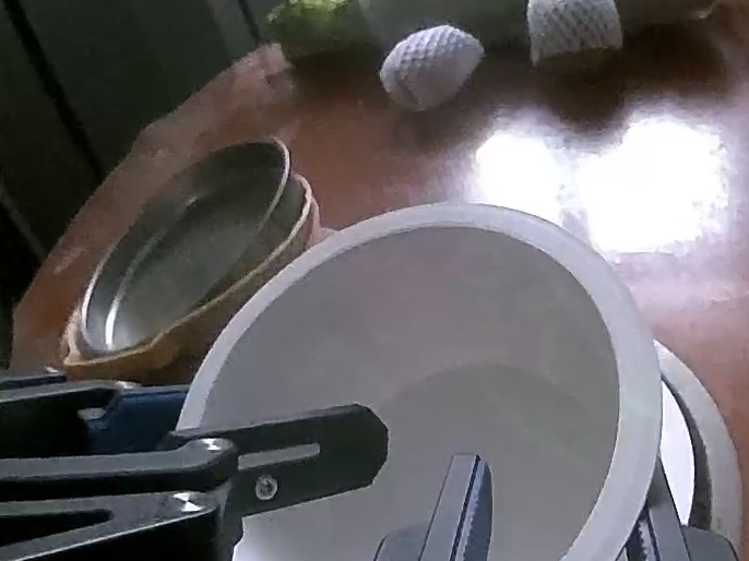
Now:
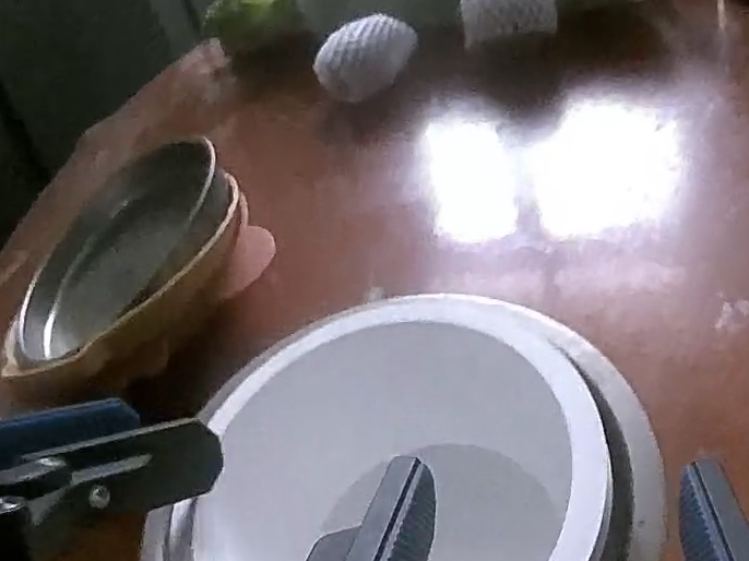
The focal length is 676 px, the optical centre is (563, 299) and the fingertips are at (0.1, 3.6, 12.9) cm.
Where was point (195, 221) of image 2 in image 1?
[269, 220]
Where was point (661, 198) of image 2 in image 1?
[725, 215]
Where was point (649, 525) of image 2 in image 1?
[725, 522]
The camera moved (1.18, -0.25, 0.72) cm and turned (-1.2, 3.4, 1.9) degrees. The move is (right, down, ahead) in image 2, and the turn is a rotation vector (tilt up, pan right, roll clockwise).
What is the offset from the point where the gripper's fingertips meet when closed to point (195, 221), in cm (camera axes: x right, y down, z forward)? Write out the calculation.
Same point in image 1: (269, 220)
Lens distortion: too large to triangulate
Depth ~ 24.3 cm
Right of the camera ~ -14.8 cm
Down from the camera ~ -3.2 cm
Offset = (right, down, depth) - fingertips = (-14.8, -3.2, 24.3) - (0.1, 3.6, 12.9) = (-14.9, -6.8, 11.4) cm
Between the fingers? no
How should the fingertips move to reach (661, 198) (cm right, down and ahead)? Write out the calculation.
Same point in image 1: (725, 215)
Lens distortion: too large to triangulate
Depth ~ 29.8 cm
Right of the camera ~ 4.4 cm
Down from the camera ~ -4.6 cm
Offset = (right, down, depth) - fingertips = (4.4, -4.6, 29.8) - (0.1, 3.6, 12.9) = (4.3, -8.2, 16.9) cm
Between the fingers? no
